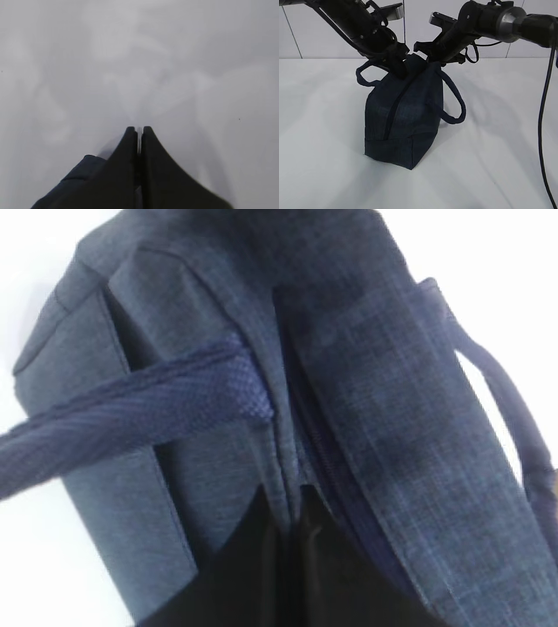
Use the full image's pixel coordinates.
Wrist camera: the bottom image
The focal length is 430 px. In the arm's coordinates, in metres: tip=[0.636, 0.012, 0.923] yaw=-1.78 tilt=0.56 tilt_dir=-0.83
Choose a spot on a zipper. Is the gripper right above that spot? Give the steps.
Zipper: pixel (319, 462)
Going straight down, the gripper lands at: (197, 478)
Gap right in the image ≈ 0.015 m
Gap up in the image ≈ 0.017 m
Image right, in the arm's axes = (cos(yaw), sin(yaw)) = (cos(-1.78), sin(-1.78)) = (-0.208, -0.978)
Image up, in the arm's axes = (-sin(yaw), cos(yaw)) = (0.978, -0.208)
Move = gap right × image right + gap up × image up = 0.015 × (-0.208, -0.978) + 0.017 × (0.978, -0.208) = (0.014, -0.018) m
Goal = tip + move = (0.636, 0.012) + (0.014, -0.018) = (0.650, -0.006) m
Distance to move = √(0.014² + (-0.018)²) = 0.023 m
Lined up (within 0.02 m)? 0.023 ≥ 0.02, so no
